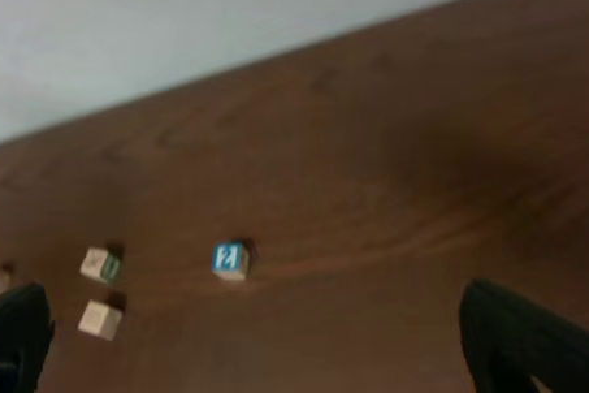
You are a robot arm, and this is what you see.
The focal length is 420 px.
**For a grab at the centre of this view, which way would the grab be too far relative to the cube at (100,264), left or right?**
Right.

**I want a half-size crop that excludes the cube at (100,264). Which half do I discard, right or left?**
Left.

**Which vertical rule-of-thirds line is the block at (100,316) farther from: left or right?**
Right.

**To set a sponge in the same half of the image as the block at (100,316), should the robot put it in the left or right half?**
Left.

